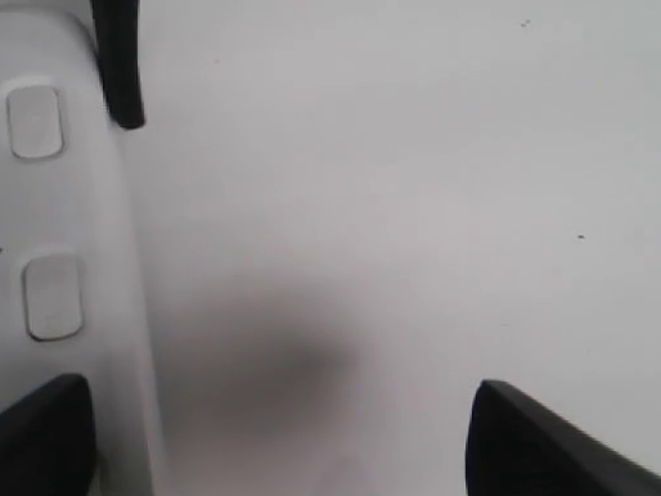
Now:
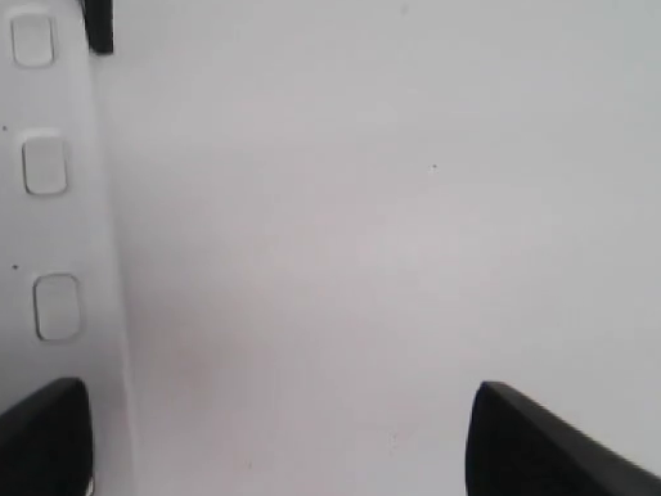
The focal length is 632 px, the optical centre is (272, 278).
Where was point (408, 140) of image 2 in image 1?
[574, 163]
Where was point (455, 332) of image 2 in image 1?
[657, 453]
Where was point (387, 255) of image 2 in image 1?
[551, 339]
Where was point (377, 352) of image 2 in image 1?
hidden
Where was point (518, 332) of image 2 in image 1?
out of view
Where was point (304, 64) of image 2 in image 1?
[417, 60]
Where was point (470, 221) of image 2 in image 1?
out of view
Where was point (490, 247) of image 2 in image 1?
out of view
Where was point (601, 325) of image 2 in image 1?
out of view
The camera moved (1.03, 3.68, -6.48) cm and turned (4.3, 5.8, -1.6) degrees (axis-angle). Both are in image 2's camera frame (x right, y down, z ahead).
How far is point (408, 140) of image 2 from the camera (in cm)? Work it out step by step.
In image 1: (574, 163)
Lens distortion: small
Without the rotation = (574, 163) rotated by (-4.3, -5.8, 1.6) degrees = (498, 222)
Disparity in x = 498 - 408 = 90 px
Pixels from centre = 498 - 272 = 226 px
Depth = (focal length * move right - pixels from centre * move ahead) / disparity = (632 * 1.03 - 226 * (-6.48)) / 90 = (650.96 - (-1464.48)) / 90 = 2115.44 / 90 = 23.5 cm
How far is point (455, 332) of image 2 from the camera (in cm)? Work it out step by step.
In image 1: (657, 453)
Lens distortion: small
Without the rotation = (657, 453) rotated by (-4.3, -5.8, 1.6) degrees = (577, 504)
Disparity in y = 504 - 332 = 172 px
Pixels from centre = 504 - 278 = 226 px
Depth = (focal length * move down - pixels from centre * move ahead) / disparity = (632 * 3.68 - 226 * (-6.48)) / 172 = (2325.76 - (-1464.48)) / 172 = 3790.24 / 172 = 22.0 cm
